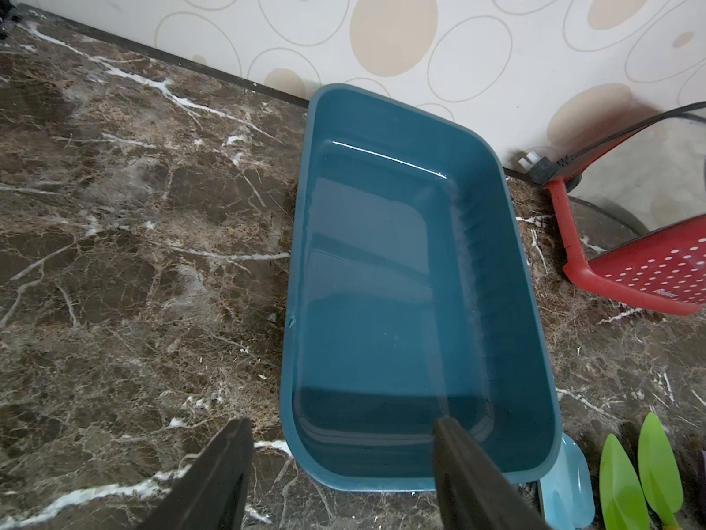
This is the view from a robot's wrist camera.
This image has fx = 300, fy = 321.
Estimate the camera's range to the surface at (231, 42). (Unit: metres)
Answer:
0.363 metres
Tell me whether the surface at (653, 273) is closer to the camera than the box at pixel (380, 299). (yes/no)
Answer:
No
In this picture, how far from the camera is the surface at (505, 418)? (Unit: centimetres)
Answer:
30.3 centimetres
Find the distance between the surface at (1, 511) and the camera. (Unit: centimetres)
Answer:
17.4 centimetres
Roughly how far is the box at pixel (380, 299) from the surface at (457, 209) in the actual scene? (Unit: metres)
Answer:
0.177 metres
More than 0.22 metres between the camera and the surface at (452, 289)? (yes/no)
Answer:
Yes
